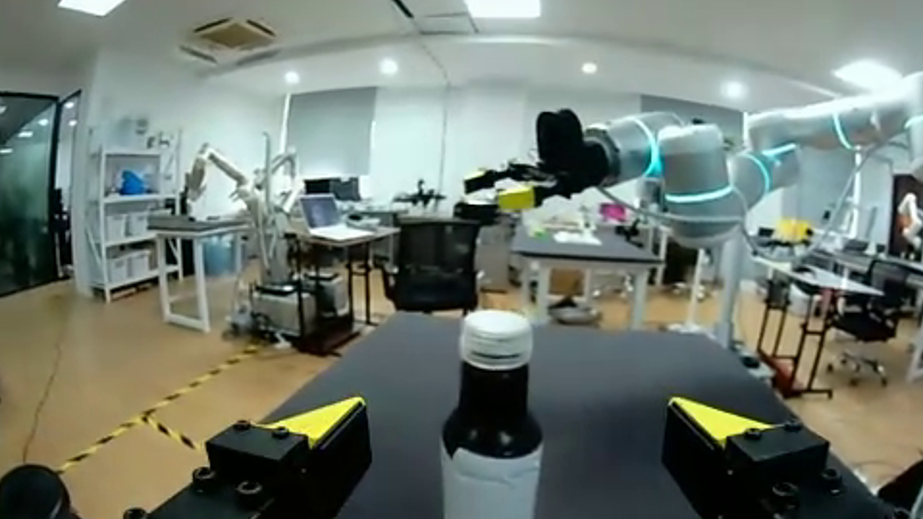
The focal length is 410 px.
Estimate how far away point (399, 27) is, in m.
3.114
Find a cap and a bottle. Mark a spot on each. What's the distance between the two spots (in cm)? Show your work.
Cap: pixel (498, 340), depth ≈ 21.1 cm
Bottle: pixel (492, 437), depth ≈ 20.7 cm
Difference across the image ≈ 5.5 cm
Depth difference = 21.1 − 20.7 = 0.4 cm
Straight-line distance = √(difference across the image² + depth difference²) = √(5.5² + 0.4²) = 5.5 cm
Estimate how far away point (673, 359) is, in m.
0.680
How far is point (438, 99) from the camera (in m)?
4.640
